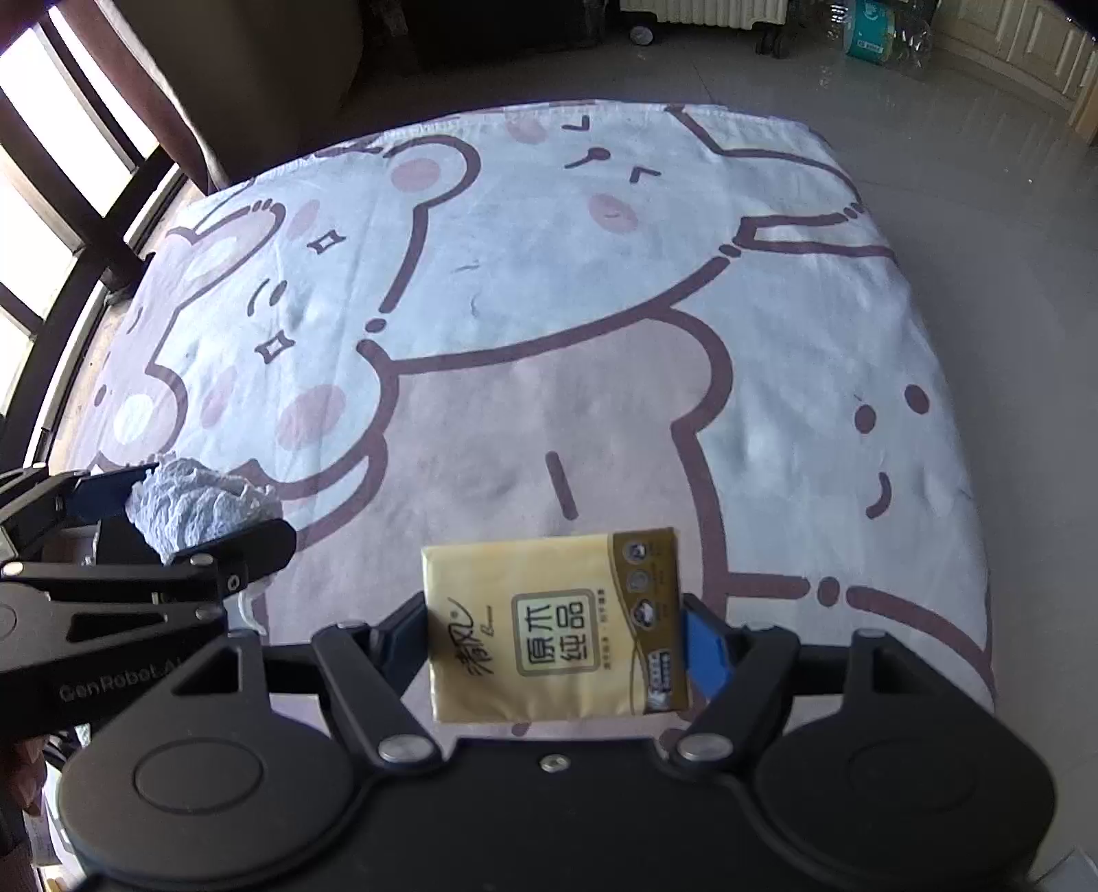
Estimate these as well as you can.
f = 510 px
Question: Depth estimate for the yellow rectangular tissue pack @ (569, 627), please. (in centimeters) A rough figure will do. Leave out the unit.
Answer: 12

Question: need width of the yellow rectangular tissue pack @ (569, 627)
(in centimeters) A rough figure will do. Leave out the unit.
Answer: 6

